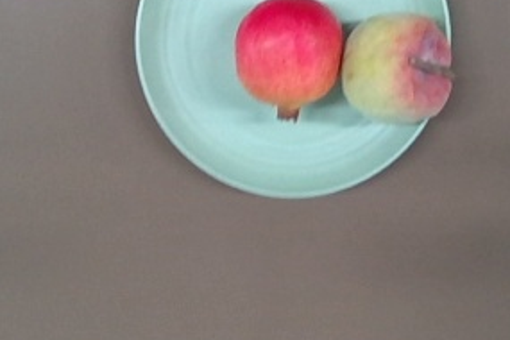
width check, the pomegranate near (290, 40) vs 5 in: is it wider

nope

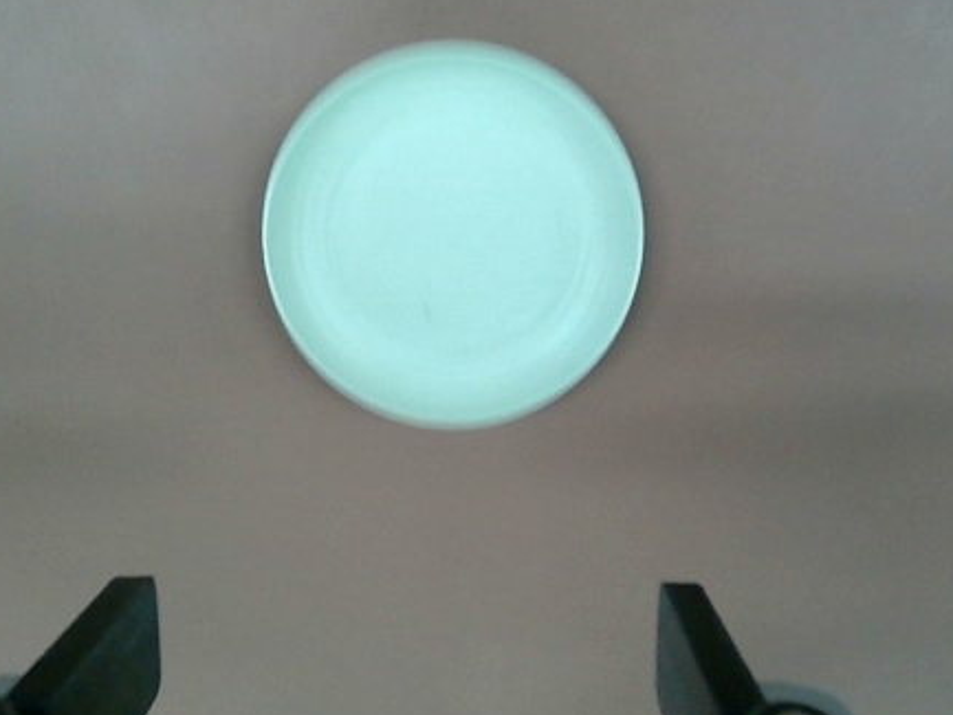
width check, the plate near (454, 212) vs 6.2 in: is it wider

yep

